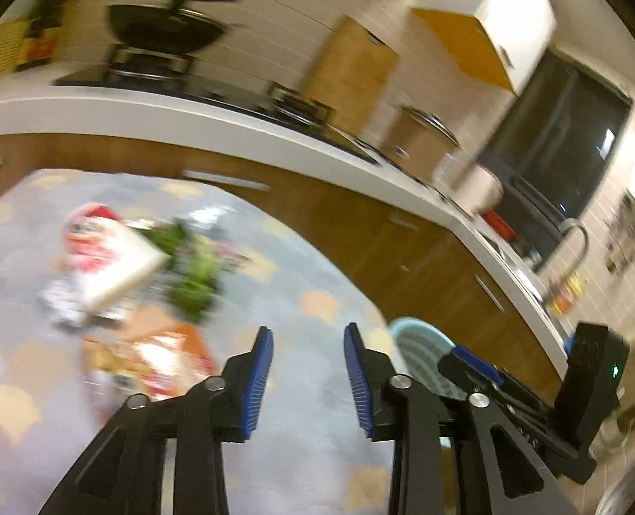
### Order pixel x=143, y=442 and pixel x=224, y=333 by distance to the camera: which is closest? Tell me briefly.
Looks like pixel x=143, y=442.

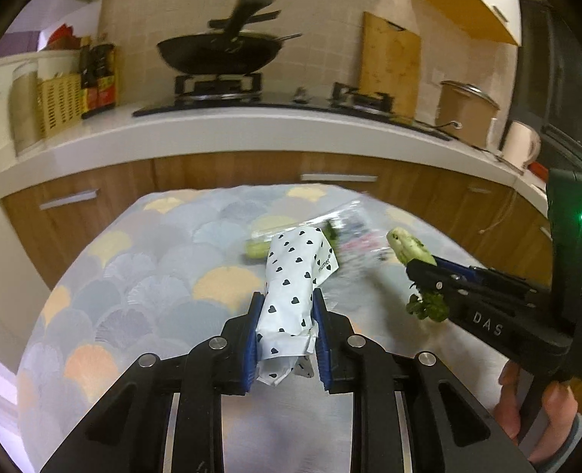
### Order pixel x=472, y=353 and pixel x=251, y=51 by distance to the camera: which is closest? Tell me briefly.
Looks like pixel x=472, y=353.

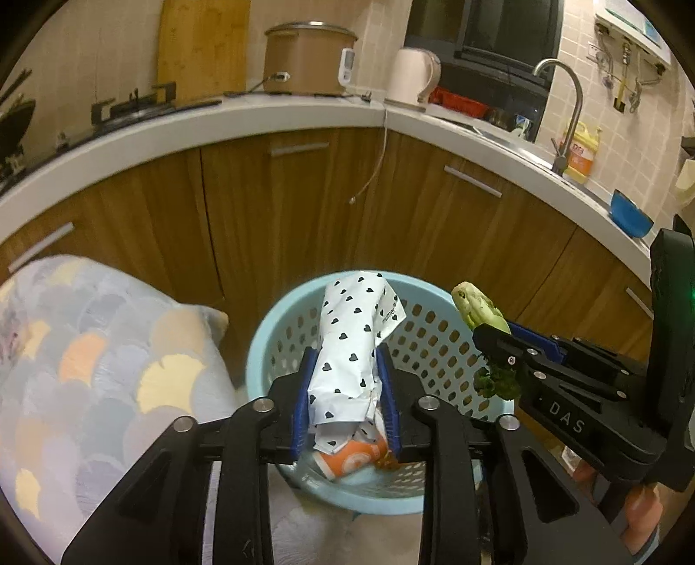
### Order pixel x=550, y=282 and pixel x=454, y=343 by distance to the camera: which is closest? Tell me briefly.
Looks like pixel x=454, y=343.

